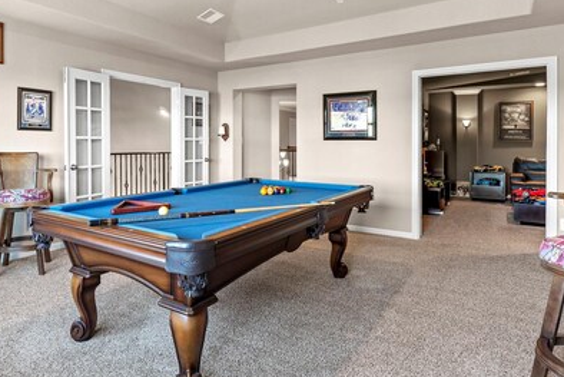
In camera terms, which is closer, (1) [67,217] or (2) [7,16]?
(1) [67,217]

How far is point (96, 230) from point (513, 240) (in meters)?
4.93

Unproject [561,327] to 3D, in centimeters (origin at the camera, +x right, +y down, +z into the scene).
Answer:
(173, 85, 281)

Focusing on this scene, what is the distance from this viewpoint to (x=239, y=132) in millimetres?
6541

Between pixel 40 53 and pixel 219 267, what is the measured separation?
349 cm

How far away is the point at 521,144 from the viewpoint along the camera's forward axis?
9388 mm

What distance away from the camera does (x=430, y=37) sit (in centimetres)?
458

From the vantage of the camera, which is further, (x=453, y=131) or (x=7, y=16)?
(x=453, y=131)

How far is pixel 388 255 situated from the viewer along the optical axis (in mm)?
4259

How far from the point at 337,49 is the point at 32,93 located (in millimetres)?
3642

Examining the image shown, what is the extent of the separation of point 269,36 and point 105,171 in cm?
280

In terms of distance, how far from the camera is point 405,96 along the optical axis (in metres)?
4.99

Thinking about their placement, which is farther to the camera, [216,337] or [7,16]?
[7,16]

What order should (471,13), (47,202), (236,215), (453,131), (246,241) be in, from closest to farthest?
1. (246,241)
2. (236,215)
3. (47,202)
4. (471,13)
5. (453,131)

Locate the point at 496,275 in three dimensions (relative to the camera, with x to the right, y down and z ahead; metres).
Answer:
(1.81, 0.72, 3.72)

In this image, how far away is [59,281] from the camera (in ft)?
10.3

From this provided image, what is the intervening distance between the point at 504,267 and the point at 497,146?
21.4ft

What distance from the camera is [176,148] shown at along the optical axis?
5539 mm

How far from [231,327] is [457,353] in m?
1.26

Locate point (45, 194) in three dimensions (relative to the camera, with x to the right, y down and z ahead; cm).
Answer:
(-215, 5, 329)

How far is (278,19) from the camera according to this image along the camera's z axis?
4.66 m

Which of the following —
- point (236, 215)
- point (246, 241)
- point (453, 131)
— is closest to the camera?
point (246, 241)

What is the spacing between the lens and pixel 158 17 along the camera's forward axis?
428 cm
